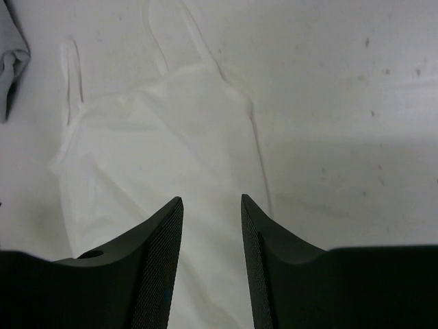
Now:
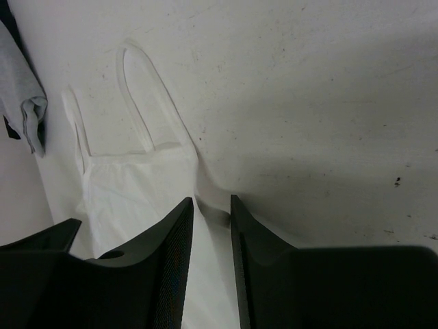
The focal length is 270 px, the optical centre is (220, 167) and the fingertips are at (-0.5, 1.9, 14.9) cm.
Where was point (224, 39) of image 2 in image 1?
out of view
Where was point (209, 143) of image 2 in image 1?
[229, 54]
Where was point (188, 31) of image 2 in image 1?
out of view
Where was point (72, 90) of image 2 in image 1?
[74, 39]
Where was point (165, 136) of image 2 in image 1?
[183, 57]
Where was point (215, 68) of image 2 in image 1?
out of view
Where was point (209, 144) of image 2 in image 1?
[229, 55]
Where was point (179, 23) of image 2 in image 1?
out of view
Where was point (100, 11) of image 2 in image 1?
out of view
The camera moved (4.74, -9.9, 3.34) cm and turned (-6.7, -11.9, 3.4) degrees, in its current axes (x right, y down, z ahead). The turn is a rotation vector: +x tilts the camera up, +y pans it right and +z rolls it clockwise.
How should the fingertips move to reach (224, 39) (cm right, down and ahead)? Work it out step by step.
Match in image 1: out of view, so can't triangulate
Depth by eye ≈ 12.9 cm
Right of the camera = (x − centre x) × depth ÷ focal length = (224 − 220) × 12.9 ÷ 270 = 0.2 cm
Down from the camera = (y − centre y) × depth ÷ focal length = (39 − 167) × 12.9 ÷ 270 = -6.1 cm
Offset = (right, down, depth) − fingertips = (0.2, -6.1, 12.9) − (-0.5, 1.9, 14.9) = (0.7, -8.0, -2.0) cm
Is that point where the fingertips would close? no
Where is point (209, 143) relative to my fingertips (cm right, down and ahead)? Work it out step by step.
Match in image 1: (229, 54)
Lens distortion: small
With the camera's turn undone = (229, 54) rotated by (6.7, 11.9, -3.4) degrees = (280, 9)
Disparity in y = 9 − 143 = -134 px
Pixels from centre = 9 − 167 = -158 px
Depth = (focal length × move down − pixels from centre × move ahead) ÷ disparity = (270 × (-9.9) − (-158) × 3.34) ÷ (-134) = (-2673 − (-527.72)) ÷ (-134) = -2145.28 ÷ (-134) = 16.0 cm
Right of the camera = (x − centre x) × depth ÷ focal length = (209 − 220) × 16.0 ÷ 270 = -0.7 cm
Down from the camera = (y − centre y) × depth ÷ focal length = (143 − 167) × 16.0 ÷ 270 = -1.4 cm
Offset = (right, down, depth) − fingertips = (-0.7, -1.4, 16.0) − (-0.5, 1.9, 14.9) = (-0.2, -3.3, 1.1) cm
Is that point where the fingertips would close? no
